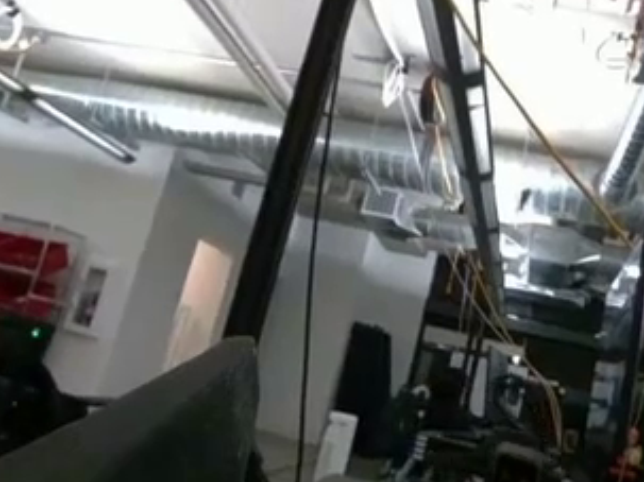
Prompt: Which one is deeper in the image, point (568, 73) or point (32, 196)?
Response: For point (32, 196) versus point (568, 73), the deeper object is point (32, 196).

Prompt: Could you tell me how far apart point (188, 141) and point (345, 173) really are? Use cm. No need to be exact.
Response: A straight line from point (188, 141) to point (345, 173) would be 106 cm long.

Prompt: the depth at point (143, 442)? Use cm. No need to be exact.
Response: The distance between the lens and point (143, 442) is 7 cm.

Prompt: quick q: point (358, 260) under 1000 cm from the cam? Answer yes or no.
Response: yes

Prompt: How far back from the lens is point (188, 141)? Use cm. No need to be exact.
Response: The depth at point (188, 141) is 474 cm.

Prompt: Camera-to-point (415, 268) range? Use cm. No need to be exact.
Response: The z-distance from the camera to point (415, 268) is 482 cm.

